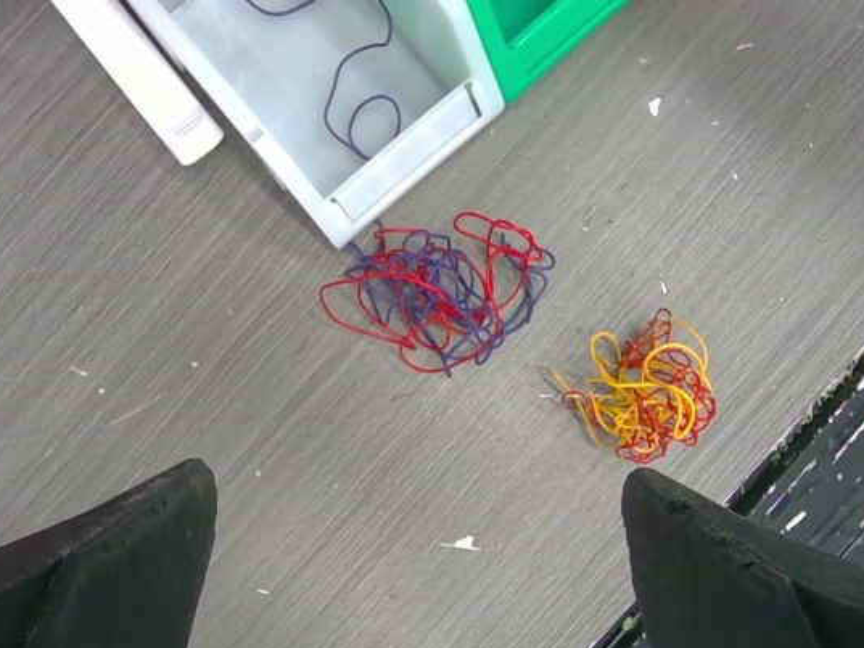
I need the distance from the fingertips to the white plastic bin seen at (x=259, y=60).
33.5 centimetres

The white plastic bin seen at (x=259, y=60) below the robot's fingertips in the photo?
no

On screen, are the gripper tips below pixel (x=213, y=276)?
yes

